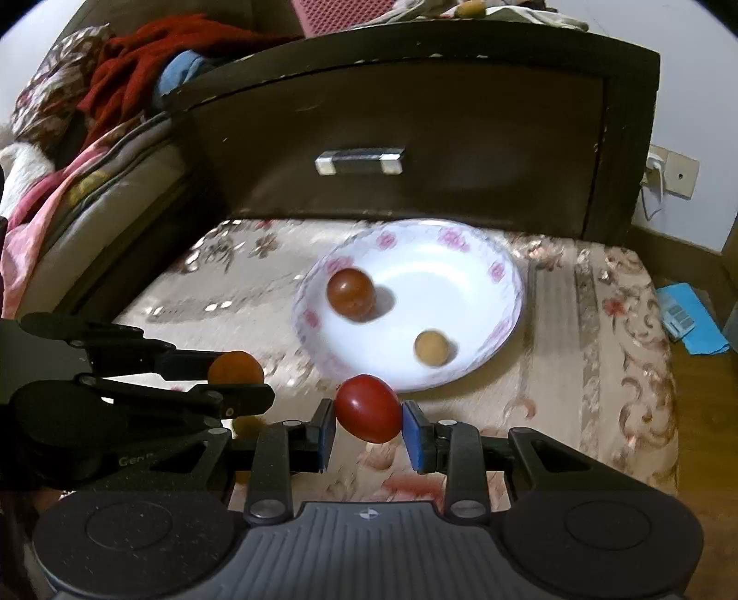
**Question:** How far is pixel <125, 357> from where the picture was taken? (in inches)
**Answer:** approximately 5.8 inches

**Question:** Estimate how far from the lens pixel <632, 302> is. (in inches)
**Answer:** approximately 9.2 inches

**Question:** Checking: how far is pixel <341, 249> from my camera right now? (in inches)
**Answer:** approximately 12.2 inches

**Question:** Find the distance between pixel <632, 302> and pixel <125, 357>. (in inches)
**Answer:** approximately 14.6 inches

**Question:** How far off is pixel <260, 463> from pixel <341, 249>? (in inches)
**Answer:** approximately 10.2 inches

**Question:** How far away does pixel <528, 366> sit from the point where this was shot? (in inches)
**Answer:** approximately 8.9 inches

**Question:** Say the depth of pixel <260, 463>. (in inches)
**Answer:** approximately 2.8 inches

